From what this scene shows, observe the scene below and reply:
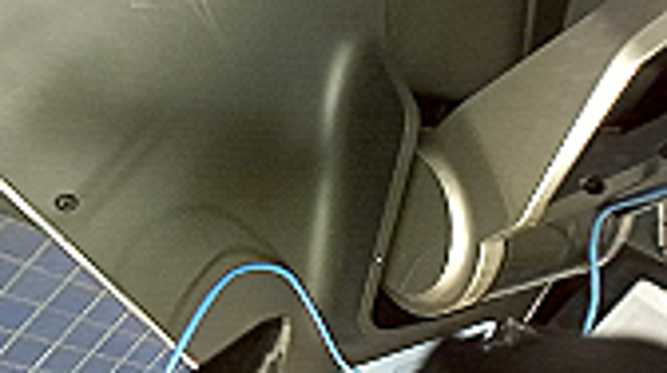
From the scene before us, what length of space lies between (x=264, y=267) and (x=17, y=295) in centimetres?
46.2

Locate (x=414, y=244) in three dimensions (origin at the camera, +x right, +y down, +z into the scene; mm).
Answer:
(55, 30, 226)

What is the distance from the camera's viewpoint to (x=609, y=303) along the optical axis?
932mm

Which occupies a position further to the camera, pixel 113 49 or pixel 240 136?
pixel 240 136

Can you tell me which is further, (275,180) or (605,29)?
(275,180)

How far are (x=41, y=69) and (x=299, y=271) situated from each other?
182mm

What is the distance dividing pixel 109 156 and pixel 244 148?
2.72 inches

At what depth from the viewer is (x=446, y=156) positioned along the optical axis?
0.677ft

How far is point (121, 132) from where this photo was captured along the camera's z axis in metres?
0.178

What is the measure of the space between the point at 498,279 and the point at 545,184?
0.071 m

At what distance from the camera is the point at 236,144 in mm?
208

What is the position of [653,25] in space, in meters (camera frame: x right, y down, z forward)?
(0.130, -0.068, 0.141)

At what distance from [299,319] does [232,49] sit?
0.191 meters

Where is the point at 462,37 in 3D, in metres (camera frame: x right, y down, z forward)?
(0.112, -0.133, 0.296)

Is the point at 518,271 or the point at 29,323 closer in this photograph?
the point at 518,271

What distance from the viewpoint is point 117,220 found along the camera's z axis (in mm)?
187

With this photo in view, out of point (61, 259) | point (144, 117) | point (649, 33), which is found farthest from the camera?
point (61, 259)

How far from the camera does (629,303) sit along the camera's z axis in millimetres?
907

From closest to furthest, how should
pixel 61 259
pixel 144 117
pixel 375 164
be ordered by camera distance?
1. pixel 144 117
2. pixel 375 164
3. pixel 61 259

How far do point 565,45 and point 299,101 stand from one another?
0.138 metres

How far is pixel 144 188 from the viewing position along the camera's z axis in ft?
0.624

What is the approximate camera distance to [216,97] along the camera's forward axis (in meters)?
0.195

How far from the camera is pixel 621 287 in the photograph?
0.934 metres
